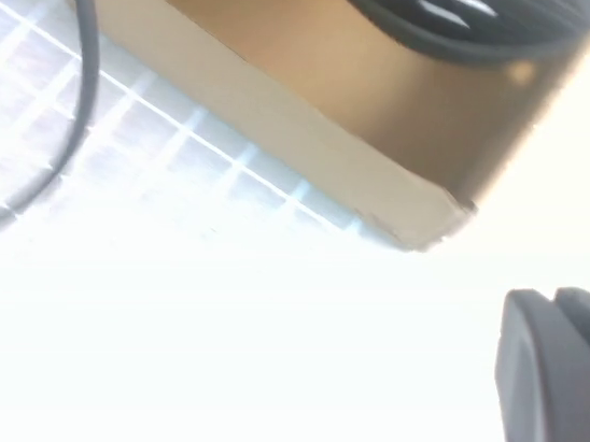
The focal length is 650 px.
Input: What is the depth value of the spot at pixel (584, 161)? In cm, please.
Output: Approximately 49.4 centimeters.
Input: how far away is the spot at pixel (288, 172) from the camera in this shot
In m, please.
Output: 0.473 meters from the camera.
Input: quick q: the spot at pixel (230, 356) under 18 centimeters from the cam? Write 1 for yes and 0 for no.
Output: 0
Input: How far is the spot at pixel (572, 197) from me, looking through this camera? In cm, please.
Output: Looks like 48.6 centimeters.
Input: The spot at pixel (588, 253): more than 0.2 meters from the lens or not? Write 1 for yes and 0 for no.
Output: 1
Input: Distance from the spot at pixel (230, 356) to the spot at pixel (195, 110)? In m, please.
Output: I'd say 0.181 meters.
